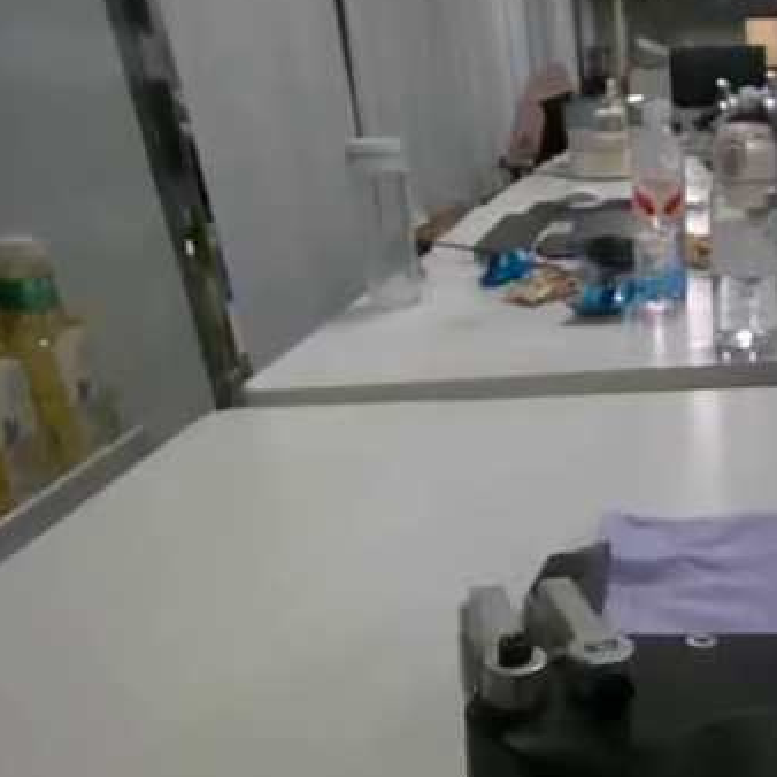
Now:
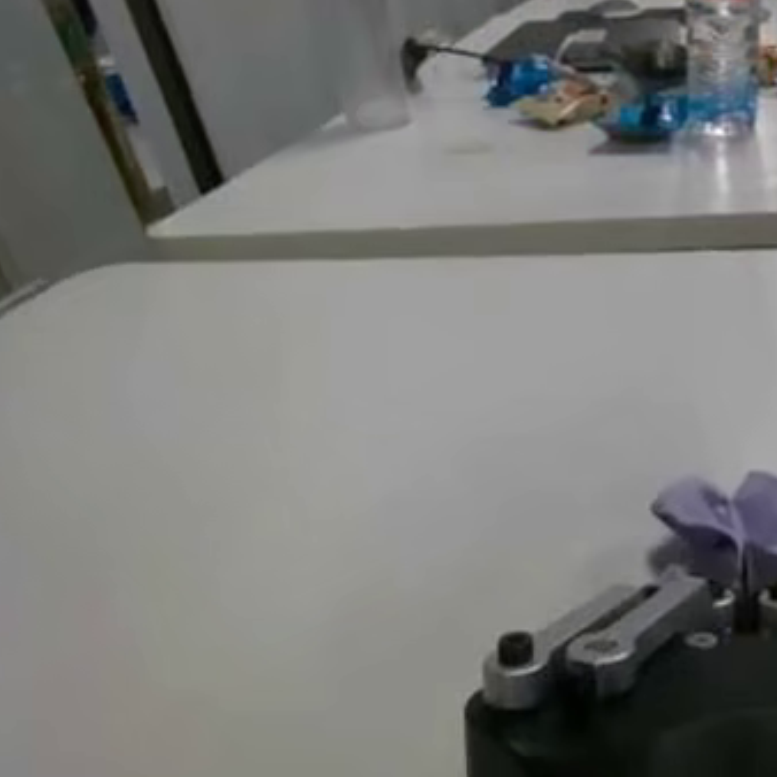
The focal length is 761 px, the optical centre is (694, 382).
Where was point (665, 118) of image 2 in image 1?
[618, 298]
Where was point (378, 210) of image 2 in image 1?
[409, 368]
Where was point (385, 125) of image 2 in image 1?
[400, 304]
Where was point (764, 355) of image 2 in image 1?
[678, 454]
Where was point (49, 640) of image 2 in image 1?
[270, 604]
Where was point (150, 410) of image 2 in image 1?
[286, 495]
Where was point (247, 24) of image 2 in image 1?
[256, 211]
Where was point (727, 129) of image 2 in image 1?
[665, 305]
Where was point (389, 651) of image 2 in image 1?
[462, 602]
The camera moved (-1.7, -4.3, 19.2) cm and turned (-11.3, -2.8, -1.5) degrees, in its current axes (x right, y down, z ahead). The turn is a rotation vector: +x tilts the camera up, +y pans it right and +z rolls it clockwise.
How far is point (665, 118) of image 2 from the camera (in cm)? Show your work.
Same point in image 1: (618, 298)
Lens distortion: small
Without the rotation = (618, 298) rotated by (11.3, 2.8, 1.5) degrees = (657, 140)
Shift in y = 140 − 118 = 22 px
Pixels from centre = 140 − 382 = -242 px
Depth = (focal length × move down − pixels from centre × move ahead) / shift = (761 × (-4.3) − (-242) × 19.2) / 22 = (-3272.3 − (-4646.4)) / 22 = 1374.1 / 22 = 62.5 cm
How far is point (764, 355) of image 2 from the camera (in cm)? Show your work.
Same point in image 1: (678, 454)
Lens distortion: small
Without the rotation = (678, 454) rotated by (11.3, 2.8, 1.5) degrees = (715, 303)
Shift in y = 303 − 355 = -52 px
Pixels from centre = 303 − 382 = -79 px
Depth = (focal length × move down − pixels from centre × move ahead) / shift = (761 × (-4.3) − (-79) × 19.2) / (-52) = (-3272.3 − (-1516.8)) / (-52) = -1755.5 / (-52) = 33.8 cm
